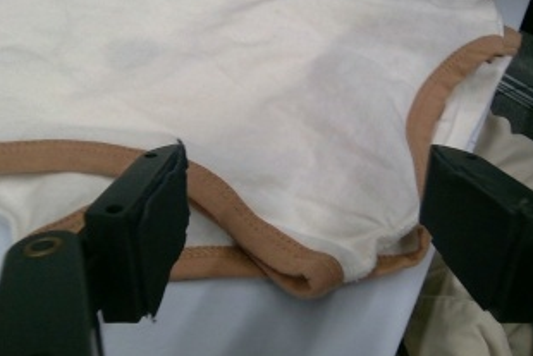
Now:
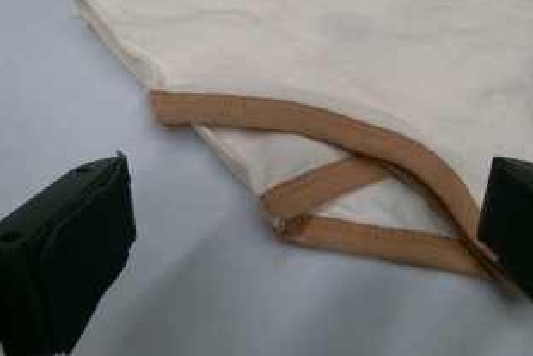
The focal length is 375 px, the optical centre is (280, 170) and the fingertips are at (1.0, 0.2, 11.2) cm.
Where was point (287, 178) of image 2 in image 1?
[51, 221]
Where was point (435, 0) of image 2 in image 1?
[223, 16]
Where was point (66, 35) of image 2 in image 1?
out of view
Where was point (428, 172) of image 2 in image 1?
[196, 188]
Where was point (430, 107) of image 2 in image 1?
[210, 123]
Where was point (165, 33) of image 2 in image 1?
out of view
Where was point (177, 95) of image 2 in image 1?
out of view
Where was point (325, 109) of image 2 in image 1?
[100, 142]
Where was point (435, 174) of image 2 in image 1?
[205, 187]
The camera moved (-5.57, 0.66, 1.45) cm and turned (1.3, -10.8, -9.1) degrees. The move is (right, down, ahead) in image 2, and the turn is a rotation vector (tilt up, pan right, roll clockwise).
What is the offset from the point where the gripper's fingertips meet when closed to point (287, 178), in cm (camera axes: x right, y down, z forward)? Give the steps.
In image 1: (51, 221)
Lens distortion: small
With the camera's turn undone = (51, 221) rotated by (-1.3, 10.8, 9.1) degrees = (133, 196)
Disparity in x = 133 - 287 = -154 px
Pixels from centre = 133 - 280 = -147 px
Depth = (focal length * move right - pixels from centre * move ahead) / disparity = (375 * (-5.57) - (-147) * 1.45) / (-154) = (-2088.75 - (-213.15)) / (-154) = -1875.6 / (-154) = 12.2 cm
Right of the camera = (x - centre x) * depth / focal length = (287 - 280) * 12.2 / 375 = 0.2 cm
Down from the camera = (y - centre y) * depth / focal length = (178 - 170) * 12.2 / 375 = 0.3 cm
From the fingertips = (right, down, depth) - fingertips = (0.2, 0.3, 12.2) - (1.0, 0.2, 11.2) = (-0.8, 0.1, 1.0) cm
Is that point where the fingertips would close? maybe
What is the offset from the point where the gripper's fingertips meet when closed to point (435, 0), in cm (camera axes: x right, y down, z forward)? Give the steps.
In image 1: (223, 16)
Lens distortion: small
With the camera's turn undone = (223, 16) rotated by (-1.3, 10.8, 9.1) degrees = (318, 25)
Disparity in x = 318 - 435 = -117 px
Pixels from centre = 318 - 280 = 38 px
Depth = (focal length * move right - pixels from centre * move ahead) / disparity = (375 * (-5.57) - 38 * 1.45) / (-117) = (-2088.75 - 55.1) / (-117) = -2143.85 / (-117) = 18.3 cm
Right of the camera = (x - centre x) * depth / focal length = (435 - 280) * 18.3 / 375 = 7.6 cm
Down from the camera = (y - centre y) * depth / focal length = (0 - 170) * 18.3 / 375 = -8.3 cm
From the fingertips = (right, down, depth) - fingertips = (7.6, -8.3, 18.3) - (1.0, 0.2, 11.2) = (6.6, -8.5, 7.1) cm
Is that point where the fingertips would close? no
